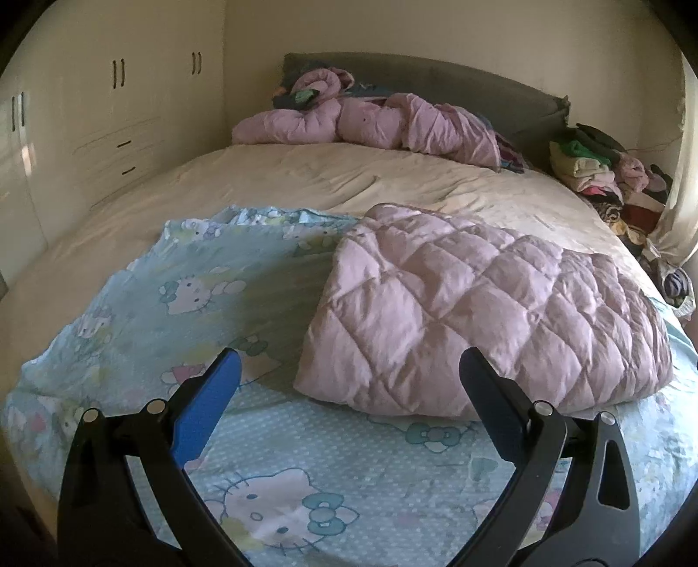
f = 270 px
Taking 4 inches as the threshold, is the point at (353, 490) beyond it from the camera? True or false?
True.
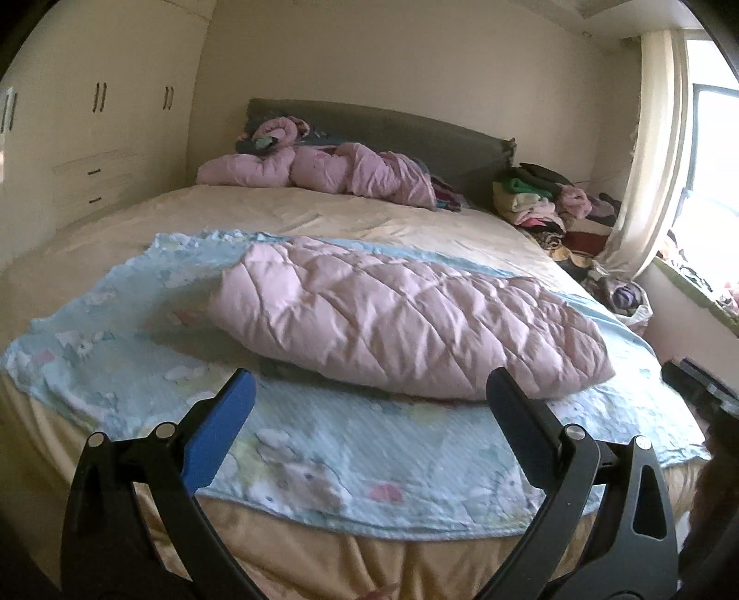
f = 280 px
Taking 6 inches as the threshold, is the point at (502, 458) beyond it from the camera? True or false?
True.
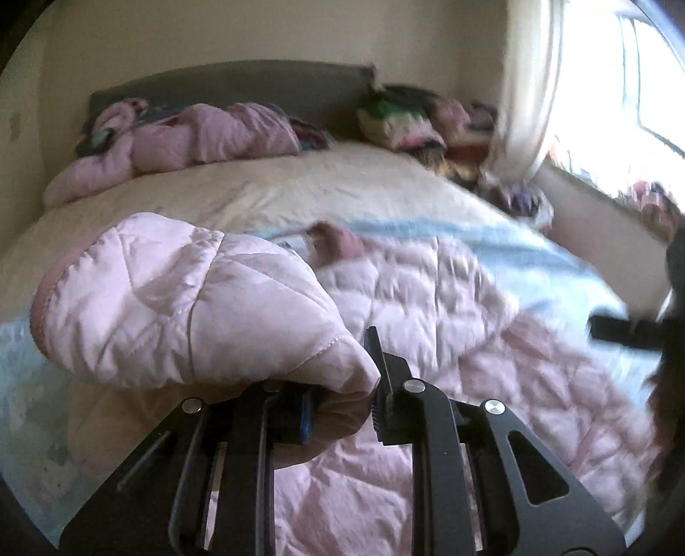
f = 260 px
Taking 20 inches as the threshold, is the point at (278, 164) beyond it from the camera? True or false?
True.
